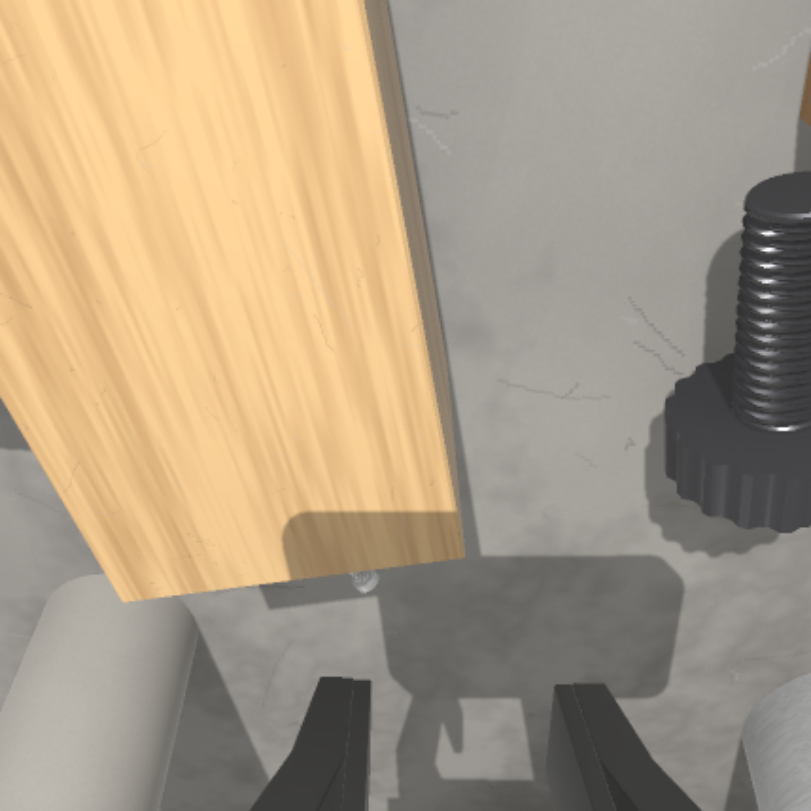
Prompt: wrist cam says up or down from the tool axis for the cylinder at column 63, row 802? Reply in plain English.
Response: To be aimed dead at the cylinder at column 63, row 802, I should move in my camera view down.

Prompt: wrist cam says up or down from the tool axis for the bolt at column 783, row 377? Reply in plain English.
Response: To be aimed dead at the bolt at column 783, row 377, I should move in my camera view up.

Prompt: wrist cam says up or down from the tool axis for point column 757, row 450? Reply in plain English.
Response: To be aimed dead at point column 757, row 450, I should move in my camera view up.

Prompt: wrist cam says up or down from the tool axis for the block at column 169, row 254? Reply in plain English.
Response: To be aimed dead at the block at column 169, row 254, I should move in my camera view up.

